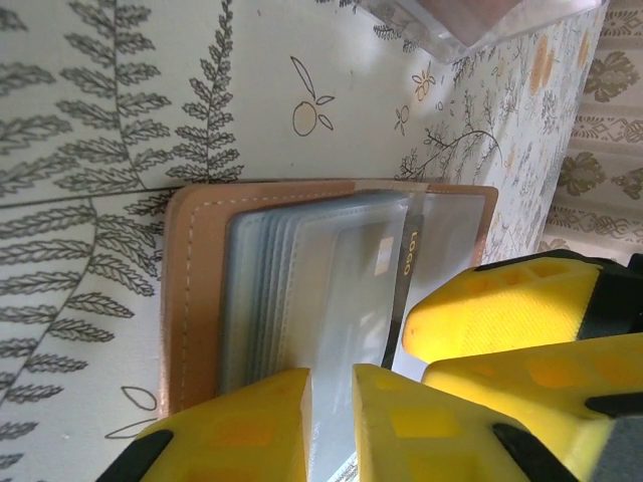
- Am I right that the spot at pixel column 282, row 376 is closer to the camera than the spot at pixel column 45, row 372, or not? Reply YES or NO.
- NO
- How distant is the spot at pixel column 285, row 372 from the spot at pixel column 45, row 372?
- around 44 millimeters
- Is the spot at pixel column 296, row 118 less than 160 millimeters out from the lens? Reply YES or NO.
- YES
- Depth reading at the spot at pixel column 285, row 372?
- around 86 millimeters
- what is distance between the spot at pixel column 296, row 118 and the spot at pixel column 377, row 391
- around 61 millimeters
